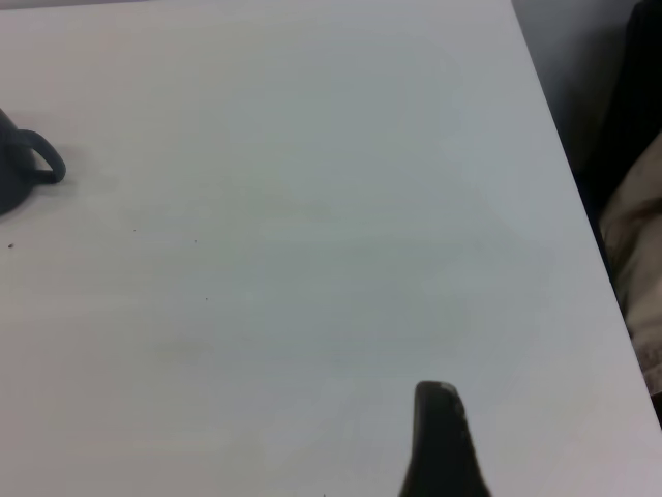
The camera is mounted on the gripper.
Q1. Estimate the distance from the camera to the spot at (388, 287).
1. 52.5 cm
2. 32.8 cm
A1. 1

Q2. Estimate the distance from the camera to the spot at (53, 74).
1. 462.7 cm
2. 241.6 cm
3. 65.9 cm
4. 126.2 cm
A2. 3

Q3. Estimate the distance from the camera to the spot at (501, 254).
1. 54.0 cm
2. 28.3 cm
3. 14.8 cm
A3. 1

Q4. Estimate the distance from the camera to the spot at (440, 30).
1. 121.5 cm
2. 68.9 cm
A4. 2

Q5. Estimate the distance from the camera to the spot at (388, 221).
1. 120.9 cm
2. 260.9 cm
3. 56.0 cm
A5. 3

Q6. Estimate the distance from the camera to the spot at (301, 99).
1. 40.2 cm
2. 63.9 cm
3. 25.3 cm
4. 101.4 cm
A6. 2

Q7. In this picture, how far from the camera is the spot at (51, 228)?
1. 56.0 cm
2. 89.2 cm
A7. 1

